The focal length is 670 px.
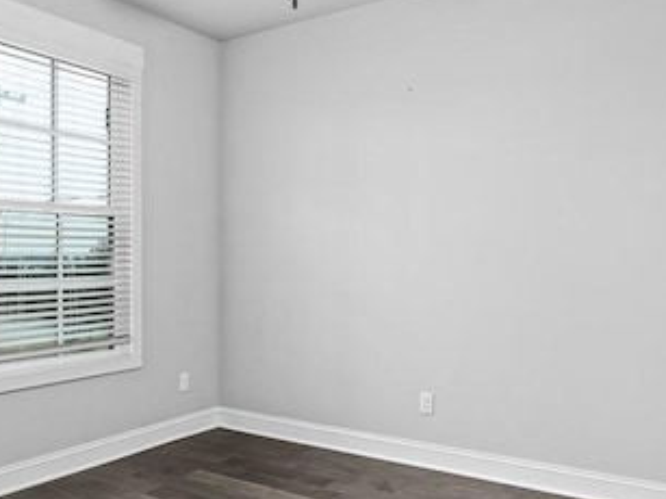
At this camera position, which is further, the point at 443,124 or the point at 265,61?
the point at 265,61

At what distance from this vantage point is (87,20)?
377 centimetres

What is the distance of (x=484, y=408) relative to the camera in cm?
369

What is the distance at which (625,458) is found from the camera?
10.9ft

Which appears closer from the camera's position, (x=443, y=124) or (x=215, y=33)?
(x=443, y=124)

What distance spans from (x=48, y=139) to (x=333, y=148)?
67.0 inches

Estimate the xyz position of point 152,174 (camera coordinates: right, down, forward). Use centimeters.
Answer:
(-116, -47, 421)

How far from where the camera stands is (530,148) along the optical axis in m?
3.60

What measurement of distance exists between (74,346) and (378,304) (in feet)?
5.88

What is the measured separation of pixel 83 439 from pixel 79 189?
1.43m

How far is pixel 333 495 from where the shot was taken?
10.9ft

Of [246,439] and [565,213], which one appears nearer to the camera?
[565,213]

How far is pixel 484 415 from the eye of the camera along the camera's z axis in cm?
369

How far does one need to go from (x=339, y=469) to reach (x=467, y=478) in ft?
2.30

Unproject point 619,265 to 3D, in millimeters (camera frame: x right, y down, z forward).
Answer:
(1373, 85, 3357)

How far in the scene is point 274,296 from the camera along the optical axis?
4.47 metres

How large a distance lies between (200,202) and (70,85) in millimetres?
1202

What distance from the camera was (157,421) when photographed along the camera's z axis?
4170mm

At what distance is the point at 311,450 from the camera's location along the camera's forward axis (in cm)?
414

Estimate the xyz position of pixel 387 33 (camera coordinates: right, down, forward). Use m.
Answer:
(0.31, -1.28, 4.09)

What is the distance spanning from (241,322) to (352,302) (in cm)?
89
